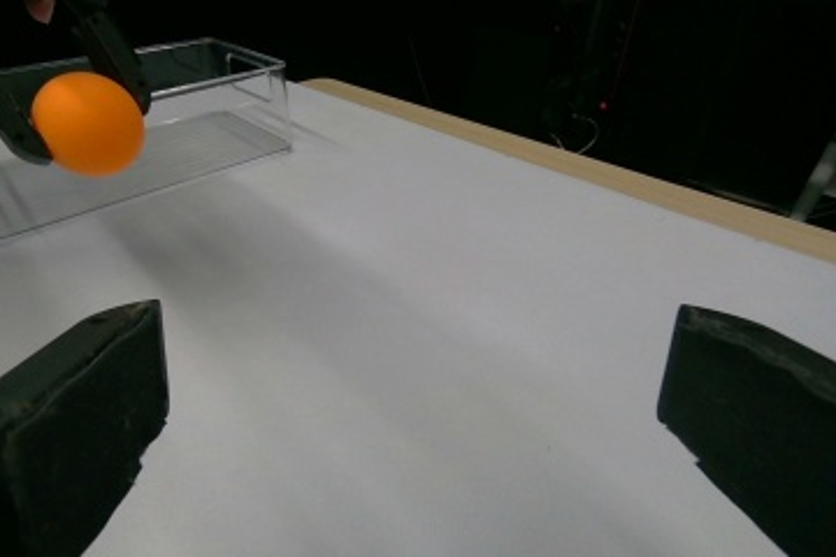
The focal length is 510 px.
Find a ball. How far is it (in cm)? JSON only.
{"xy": [87, 121], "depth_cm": 18.8}
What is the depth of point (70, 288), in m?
0.308
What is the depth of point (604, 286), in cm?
29.6
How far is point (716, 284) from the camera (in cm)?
29.4
